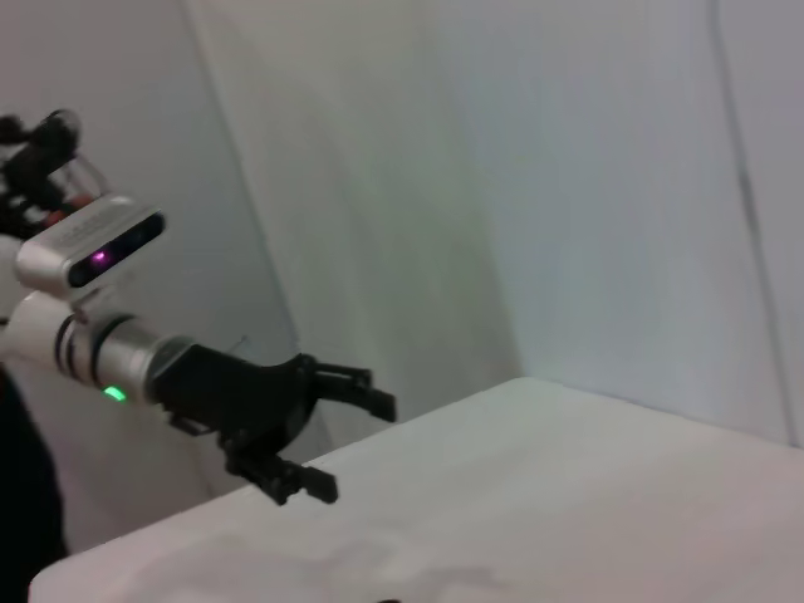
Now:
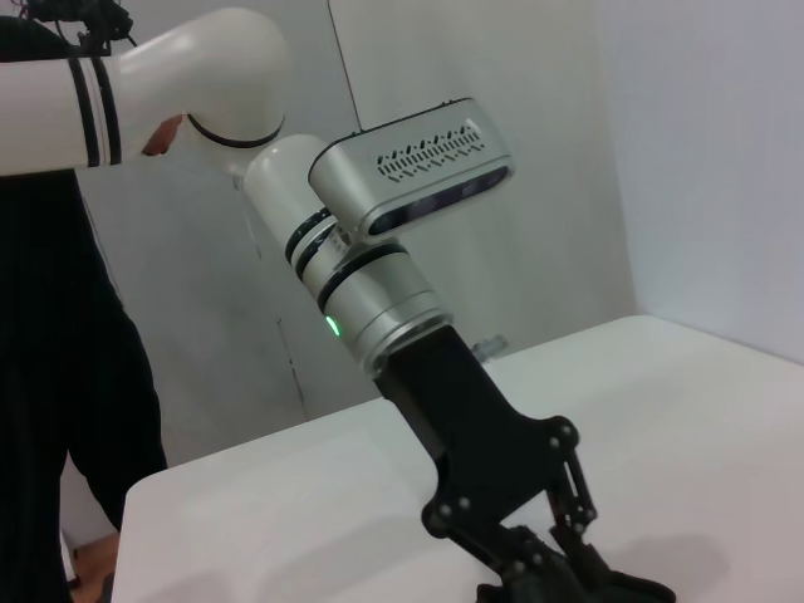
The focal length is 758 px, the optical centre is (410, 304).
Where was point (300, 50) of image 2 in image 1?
[193, 148]
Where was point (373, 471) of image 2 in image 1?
[277, 539]
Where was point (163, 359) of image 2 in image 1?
[55, 463]
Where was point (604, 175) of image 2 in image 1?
[483, 253]
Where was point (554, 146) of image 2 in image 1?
[437, 229]
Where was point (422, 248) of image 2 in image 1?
[322, 331]
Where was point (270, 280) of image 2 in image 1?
hidden
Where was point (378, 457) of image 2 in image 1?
[282, 526]
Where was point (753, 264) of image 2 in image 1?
[607, 323]
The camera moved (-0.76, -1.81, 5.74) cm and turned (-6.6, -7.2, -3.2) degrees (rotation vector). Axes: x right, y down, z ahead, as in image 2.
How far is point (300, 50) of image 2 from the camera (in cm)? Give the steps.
In image 1: (193, 148)
Lens distortion: small
With the camera's turn undone = (193, 148) rotated by (6.6, 7.2, 3.2) degrees = (299, 50)
Disparity in x = 299 - 300 = -1 px, too small to triangulate
Estimated depth ≈ 197.1 cm
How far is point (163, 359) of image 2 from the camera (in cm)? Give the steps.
In image 1: (55, 463)
Lens distortion: small
With the camera's turn undone = (55, 463) rotated by (6.6, 7.2, 3.2) degrees = (164, 352)
Disparity in y = 352 - 359 = -7 px, too small to triangulate
Estimated depth ≈ 200.3 cm
